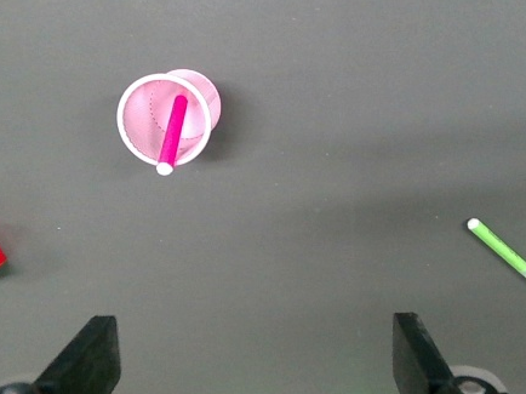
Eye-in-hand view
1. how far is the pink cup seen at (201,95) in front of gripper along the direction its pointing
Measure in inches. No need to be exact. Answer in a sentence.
Along the gripper's pointing direction, the pink cup seen at (201,95) lies ahead of the fingertips by 11 inches.
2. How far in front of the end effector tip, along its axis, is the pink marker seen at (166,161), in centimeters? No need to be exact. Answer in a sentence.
Ignoring sideways offset, the pink marker seen at (166,161) is ahead of the fingertips along the tool axis by 28 centimeters.
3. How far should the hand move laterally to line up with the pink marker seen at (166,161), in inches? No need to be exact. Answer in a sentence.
The horizontal offset in the image from the tool tip to the pink marker seen at (166,161) is 4 inches to the left.
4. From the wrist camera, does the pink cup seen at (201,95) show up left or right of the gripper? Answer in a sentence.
To line up with the pink cup seen at (201,95), the gripper must shift left.
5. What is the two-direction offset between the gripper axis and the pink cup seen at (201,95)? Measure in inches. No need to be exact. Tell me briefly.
Go 3 inches to the left and 4 inches up.
